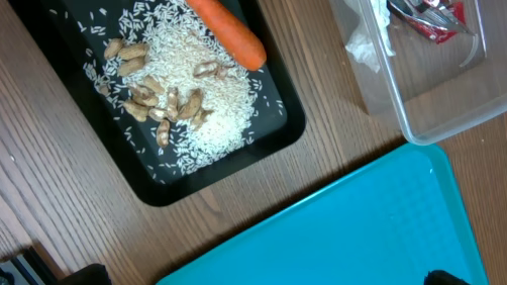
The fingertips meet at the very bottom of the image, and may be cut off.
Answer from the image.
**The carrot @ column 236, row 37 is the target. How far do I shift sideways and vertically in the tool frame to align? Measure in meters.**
The sideways and vertical offset from the gripper's axis to the carrot @ column 236, row 37 is 0.03 meters to the left and 0.05 meters up.

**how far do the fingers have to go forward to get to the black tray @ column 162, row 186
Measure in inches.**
Still 10 inches.

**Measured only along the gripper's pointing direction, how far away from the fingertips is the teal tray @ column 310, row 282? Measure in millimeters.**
250 millimeters from the fingertips.

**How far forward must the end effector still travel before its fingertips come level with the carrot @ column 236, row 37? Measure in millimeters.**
261 millimeters ahead.

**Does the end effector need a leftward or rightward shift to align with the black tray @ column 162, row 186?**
Left.

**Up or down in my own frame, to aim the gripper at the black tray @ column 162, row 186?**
You'd move down.

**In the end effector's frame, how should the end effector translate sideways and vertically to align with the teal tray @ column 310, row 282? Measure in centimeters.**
You'd move 6 centimeters to the right and 25 centimeters down.

